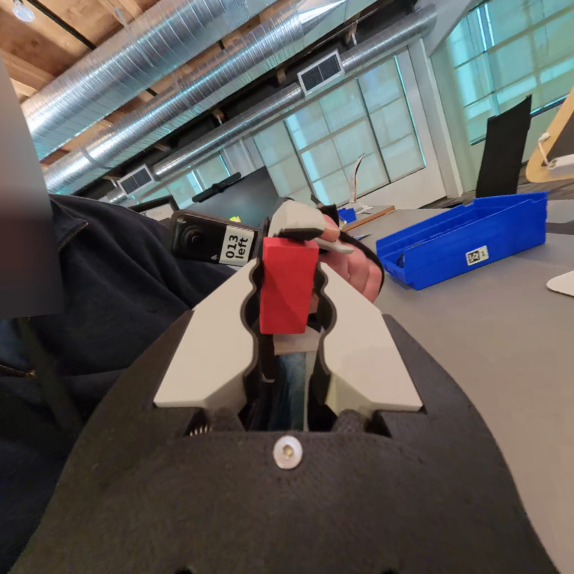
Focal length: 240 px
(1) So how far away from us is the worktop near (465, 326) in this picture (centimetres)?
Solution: It's 37.3 centimetres away.
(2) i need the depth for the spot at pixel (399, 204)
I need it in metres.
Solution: About 4.976 metres from the camera.
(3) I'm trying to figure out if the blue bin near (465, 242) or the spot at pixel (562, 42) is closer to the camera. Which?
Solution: It looks like the blue bin near (465, 242) is nearer.
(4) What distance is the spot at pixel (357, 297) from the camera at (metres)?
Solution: It's 0.103 metres away.
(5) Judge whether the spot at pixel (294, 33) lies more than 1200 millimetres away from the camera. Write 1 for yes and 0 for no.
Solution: 1
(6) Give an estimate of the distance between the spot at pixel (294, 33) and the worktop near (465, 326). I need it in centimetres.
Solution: Just about 368.7 centimetres.
